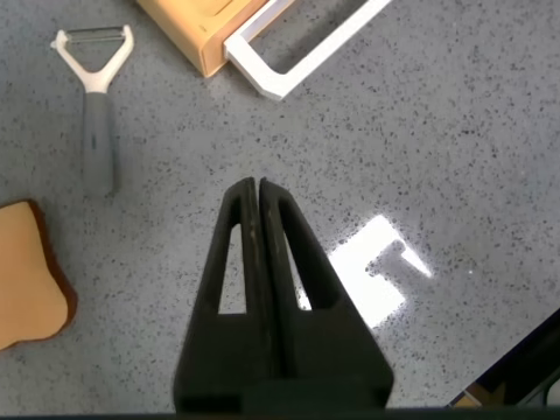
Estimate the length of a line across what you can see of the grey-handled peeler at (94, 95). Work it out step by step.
Actual size ≈ 14.2 cm
Endpoints: (91, 28), (100, 195)
Size in pixels = √((100 − 91)² + (195 − 28)²) = 167 px
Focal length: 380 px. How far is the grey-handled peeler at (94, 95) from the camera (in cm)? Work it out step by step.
Depth = focal length × actual size ÷ size in pixels = 380 × 14.2 ÷ 167 = 32.3 cm
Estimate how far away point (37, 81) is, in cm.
32.4
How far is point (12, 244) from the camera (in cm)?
30.8
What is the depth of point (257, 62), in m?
0.278
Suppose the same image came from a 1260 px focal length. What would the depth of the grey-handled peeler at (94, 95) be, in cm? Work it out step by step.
Depth = focal length × actual size ÷ size in pixels = 1260 × 14.2 ÷ 167 = 107.1 cm
